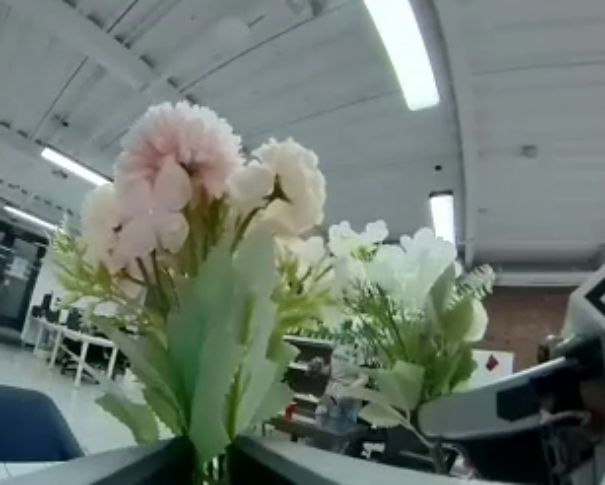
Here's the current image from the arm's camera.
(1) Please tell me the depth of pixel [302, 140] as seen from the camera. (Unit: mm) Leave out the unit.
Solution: 2728
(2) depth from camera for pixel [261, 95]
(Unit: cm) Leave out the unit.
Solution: 226.8
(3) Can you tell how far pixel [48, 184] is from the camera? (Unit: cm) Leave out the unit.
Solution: 323.6
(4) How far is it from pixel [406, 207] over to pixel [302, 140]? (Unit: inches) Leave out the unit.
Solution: 58.3
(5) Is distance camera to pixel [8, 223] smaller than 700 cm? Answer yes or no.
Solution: Yes.
